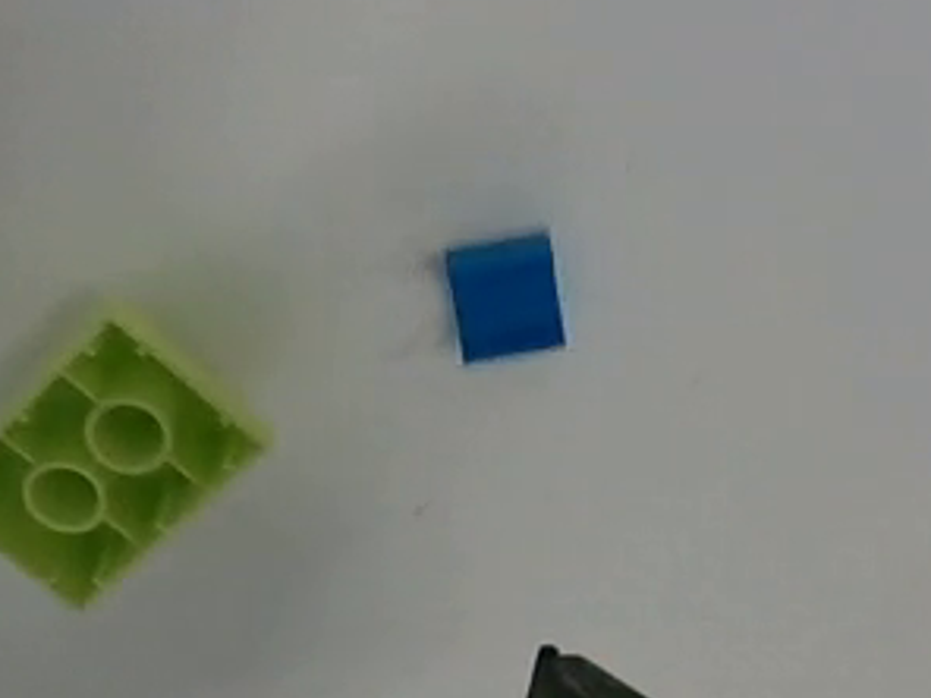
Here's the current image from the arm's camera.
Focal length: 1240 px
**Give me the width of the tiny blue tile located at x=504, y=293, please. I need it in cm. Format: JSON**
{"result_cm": 1.6}

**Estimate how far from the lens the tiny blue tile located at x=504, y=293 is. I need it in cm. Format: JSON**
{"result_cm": 18.4}

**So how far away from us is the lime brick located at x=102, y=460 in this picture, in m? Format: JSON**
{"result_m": 0.189}

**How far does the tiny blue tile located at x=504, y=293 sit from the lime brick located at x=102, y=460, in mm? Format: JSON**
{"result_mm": 66}

